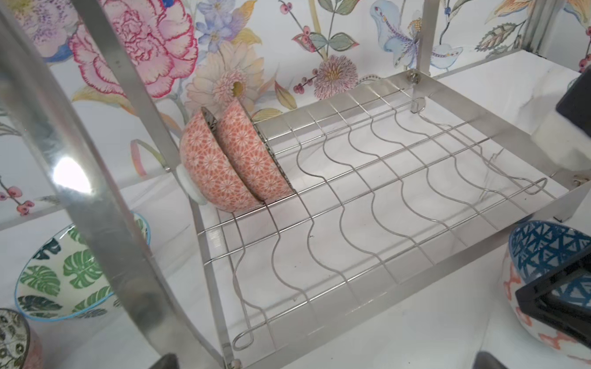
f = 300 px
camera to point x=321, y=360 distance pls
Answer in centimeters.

It's about 25 cm away.

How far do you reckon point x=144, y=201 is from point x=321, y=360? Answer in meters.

Around 0.33 m.

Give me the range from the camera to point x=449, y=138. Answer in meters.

It's roughly 0.42 m from the lens.

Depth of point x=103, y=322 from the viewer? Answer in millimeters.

Somewhere near 323 mm.

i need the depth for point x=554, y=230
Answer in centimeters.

21 cm, roughly.

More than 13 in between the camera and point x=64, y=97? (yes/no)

no

